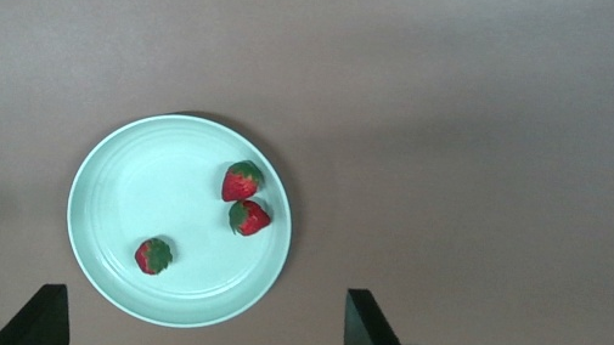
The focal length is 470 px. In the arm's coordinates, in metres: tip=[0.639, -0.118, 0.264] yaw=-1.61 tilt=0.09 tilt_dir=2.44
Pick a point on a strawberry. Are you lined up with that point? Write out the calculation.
Strawberry: at (242, 181)
Spot straight below the gripper: (240, 166)
Error right in the image ≈ 0.002 m
Error up in the image ≈ -0.012 m
Image right, in the arm's axes = (cos(yaw), sin(yaw)) = (cos(-1.61), sin(-1.61)) = (-0.039, -0.999)
Image up, in the arm's axes = (-sin(yaw), cos(yaw)) = (0.999, -0.039)
Move = error right × image right + error up × image up = 0.002 × (-0.039, -0.999) + (-0.012) × (0.999, -0.039) = (-0.012, -0.002) m
New position = tip + move = (0.639, -0.118) + (-0.012, -0.002) = (0.627, -0.120) m
Distance to move = √((-0.012)² + (-0.002)²) = 0.012 m
Lined up (within 0.02 m)? 0.012 < 0.02, so yes
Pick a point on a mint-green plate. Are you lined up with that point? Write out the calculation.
Mint-green plate: at (151, 180)
Spot straight below the gripper: (240, 166)
Error right in the image ≈ -0.081 m
Error up in the image ≈ -0.017 m
Image right, in the arm's axes = (cos(yaw), sin(yaw)) = (cos(-1.61), sin(-1.61)) = (-0.039, -0.999)
Image up, in the arm's axes = (-sin(yaw), cos(yaw)) = (0.999, -0.039)
Move = error right × image right + error up × image up = -0.081 × (-0.039, -0.999) + (-0.017) × (0.999, -0.039) = (-0.014, 0.082) m
New position = tip + move = (0.639, -0.118) + (-0.014, 0.082) = (0.625, -0.036) m
Distance to move = √((-0.014)² + 0.082²) = 0.083 m
Lined up (within 0.02 m)? 0.083 ≥ 0.02, so no
